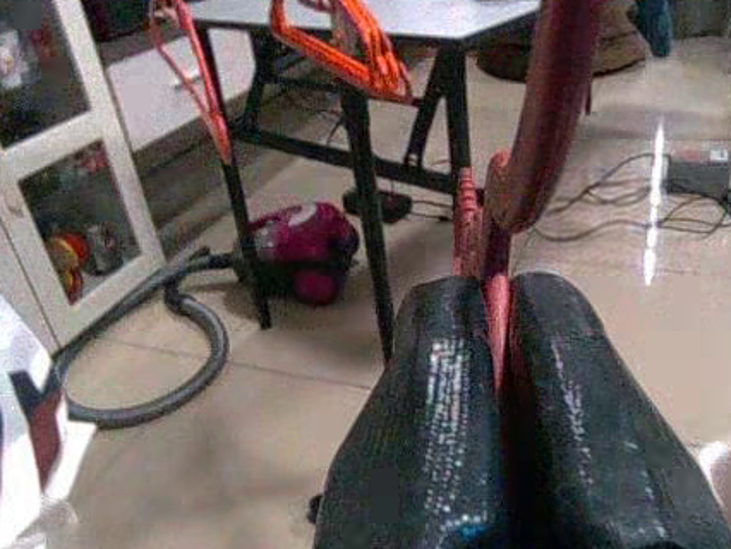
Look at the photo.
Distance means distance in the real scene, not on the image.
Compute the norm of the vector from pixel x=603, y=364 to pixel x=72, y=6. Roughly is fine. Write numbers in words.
Fifty-nine inches.
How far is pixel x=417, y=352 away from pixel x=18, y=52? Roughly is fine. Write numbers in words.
Fifty-seven inches.
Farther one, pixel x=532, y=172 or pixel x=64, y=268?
Pixel x=64, y=268.
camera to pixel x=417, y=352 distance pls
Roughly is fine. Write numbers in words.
Three inches.
